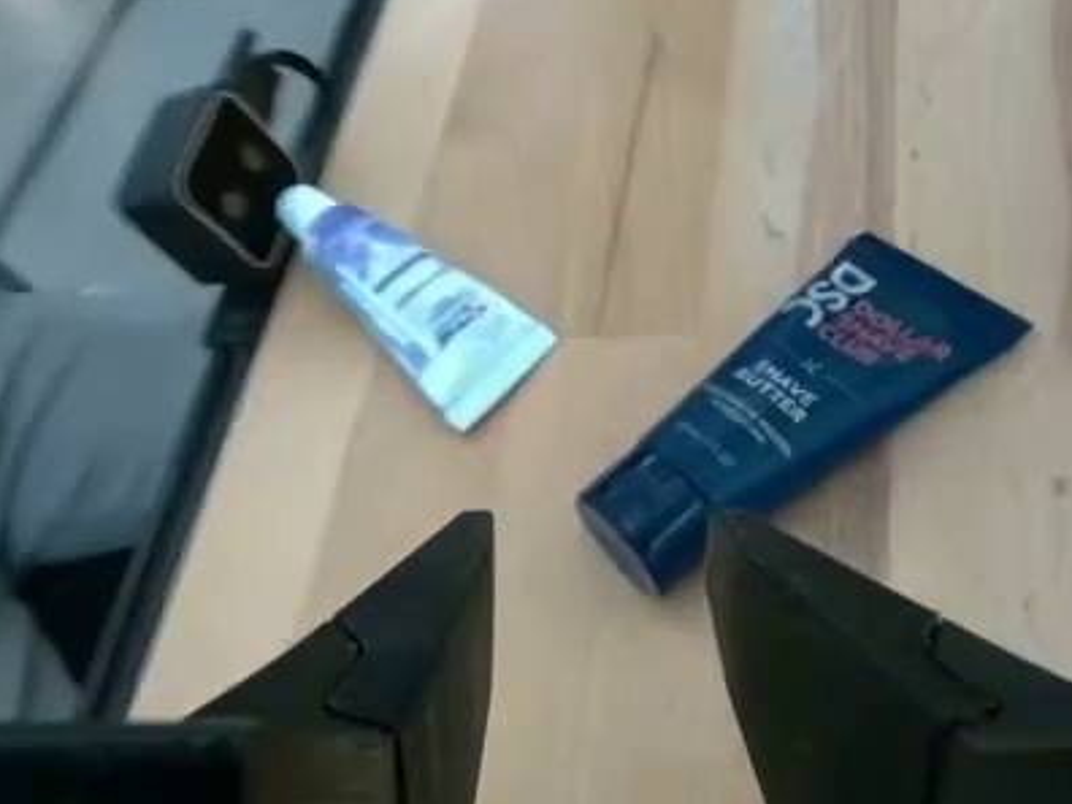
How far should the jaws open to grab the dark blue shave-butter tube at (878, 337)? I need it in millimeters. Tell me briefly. 33 millimeters wide.
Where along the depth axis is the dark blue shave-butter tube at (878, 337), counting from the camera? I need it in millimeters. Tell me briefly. The camera is 195 millimeters from the dark blue shave-butter tube at (878, 337).
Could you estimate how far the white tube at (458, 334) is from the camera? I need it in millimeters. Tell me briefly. Maybe 238 millimeters.
